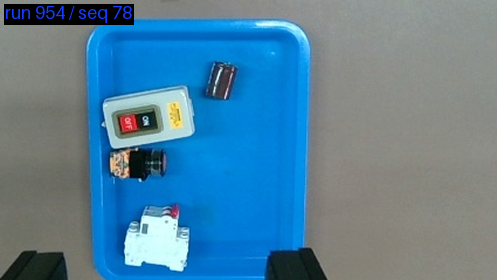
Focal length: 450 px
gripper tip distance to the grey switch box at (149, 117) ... 35.6 centimeters
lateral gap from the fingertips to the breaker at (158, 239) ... left: 3.6 centimeters
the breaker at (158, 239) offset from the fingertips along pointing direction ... 38.0 centimeters
